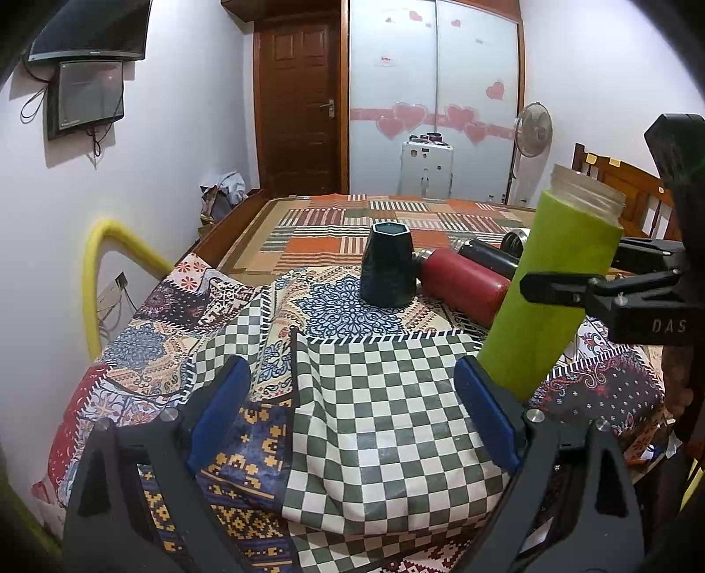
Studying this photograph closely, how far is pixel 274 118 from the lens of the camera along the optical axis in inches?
88.56

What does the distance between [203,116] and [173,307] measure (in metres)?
1.74

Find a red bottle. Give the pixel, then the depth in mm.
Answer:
[463,282], 278 mm

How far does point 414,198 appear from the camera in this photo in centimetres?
133.7

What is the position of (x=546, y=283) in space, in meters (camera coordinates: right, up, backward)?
(0.096, 0.000, -0.110)

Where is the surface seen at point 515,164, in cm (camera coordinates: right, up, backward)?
(124.2, 91.4, -166.1)

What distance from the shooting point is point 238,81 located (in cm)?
185.5

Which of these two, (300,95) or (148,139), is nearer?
(148,139)

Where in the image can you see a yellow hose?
(90, 275)

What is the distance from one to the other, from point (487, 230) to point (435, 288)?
864 mm

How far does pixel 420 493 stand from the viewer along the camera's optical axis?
13.6cm

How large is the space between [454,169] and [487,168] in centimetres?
32.2

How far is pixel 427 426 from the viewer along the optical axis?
0.611ft

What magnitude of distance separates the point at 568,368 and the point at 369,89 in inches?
84.40

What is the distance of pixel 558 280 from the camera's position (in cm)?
10.5

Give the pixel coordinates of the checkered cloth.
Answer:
[388, 419]

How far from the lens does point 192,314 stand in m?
0.46

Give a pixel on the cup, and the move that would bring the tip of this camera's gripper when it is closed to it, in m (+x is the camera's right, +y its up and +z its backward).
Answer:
(552, 250), offset (0.109, 0.053, 0.013)

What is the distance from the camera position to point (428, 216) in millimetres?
1109

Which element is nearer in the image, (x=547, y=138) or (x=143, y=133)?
(x=143, y=133)

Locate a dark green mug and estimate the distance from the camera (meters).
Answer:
(388,269), 0.300 meters

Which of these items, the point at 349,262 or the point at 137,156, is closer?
the point at 349,262
